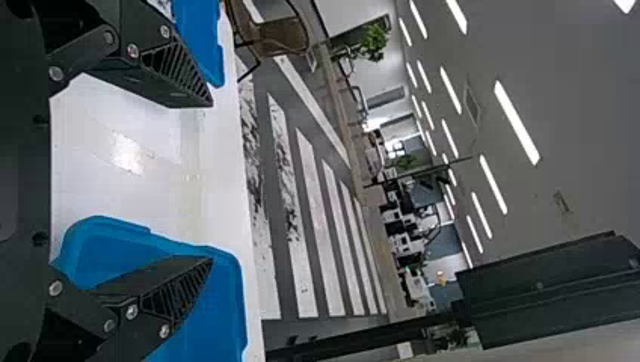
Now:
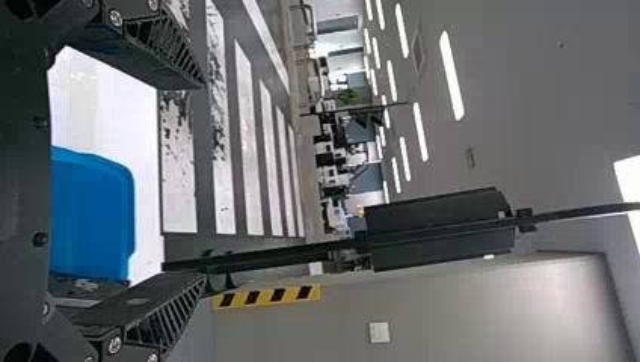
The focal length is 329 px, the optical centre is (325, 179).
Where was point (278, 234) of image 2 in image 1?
[360, 313]
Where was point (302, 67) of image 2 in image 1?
[358, 141]
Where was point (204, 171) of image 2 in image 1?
[281, 253]
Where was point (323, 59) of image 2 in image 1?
[377, 131]
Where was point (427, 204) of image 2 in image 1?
[532, 260]
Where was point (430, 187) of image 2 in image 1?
[519, 243]
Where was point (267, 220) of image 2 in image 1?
[347, 299]
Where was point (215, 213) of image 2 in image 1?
[295, 296]
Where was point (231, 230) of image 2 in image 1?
[313, 312]
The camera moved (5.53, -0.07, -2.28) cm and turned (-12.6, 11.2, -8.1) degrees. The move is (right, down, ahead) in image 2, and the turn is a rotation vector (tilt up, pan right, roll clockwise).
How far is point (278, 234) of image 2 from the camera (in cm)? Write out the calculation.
Match in image 1: (360, 313)
Lens distortion: small
Corrected for the turn = (360, 313) rotated by (12.6, -11.2, 8.1) degrees = (282, 234)
Disparity in x = 282 − 278 = 4 px, too small to triangulate
Depth by eye ≈ 455.7 cm
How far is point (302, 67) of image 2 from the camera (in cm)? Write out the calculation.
Match in image 1: (358, 141)
Lens distortion: small
Corrected for the turn = (358, 141) rotated by (12.6, -11.2, 8.1) degrees = (304, 65)
Disparity in x = 304 − 302 = 2 px, too small to triangulate
Depth by eye ≈ 803.0 cm
